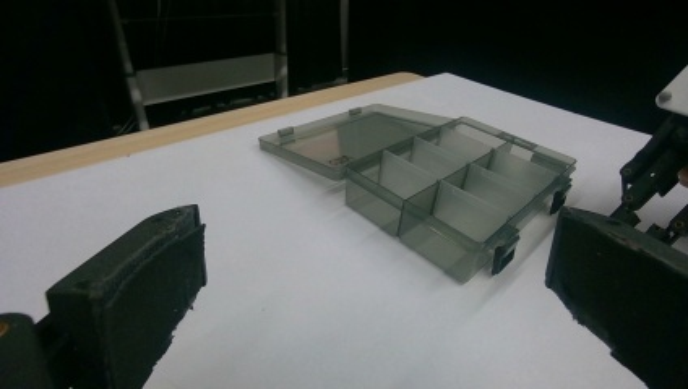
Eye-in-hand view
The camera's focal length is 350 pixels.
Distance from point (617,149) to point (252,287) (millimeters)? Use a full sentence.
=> The vector from point (252,287) to point (617,149) has a length of 494 millimeters.
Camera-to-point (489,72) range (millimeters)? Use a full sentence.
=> Seen from the camera, point (489,72) lies at a depth of 1034 millimeters.
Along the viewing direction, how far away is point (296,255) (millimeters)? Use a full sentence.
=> From where the picture was taken, point (296,255) is about 270 millimeters away.
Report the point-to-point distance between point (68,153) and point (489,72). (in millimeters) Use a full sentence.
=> The vector from point (68,153) to point (489,72) has a length of 1025 millimeters.
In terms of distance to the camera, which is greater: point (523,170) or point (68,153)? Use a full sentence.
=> From the camera's viewpoint, the farther of point (523,170) and point (68,153) is point (68,153).
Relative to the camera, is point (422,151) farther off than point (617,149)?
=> no
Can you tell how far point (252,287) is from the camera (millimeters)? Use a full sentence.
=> The distance between the lens and point (252,287) is 242 millimeters.
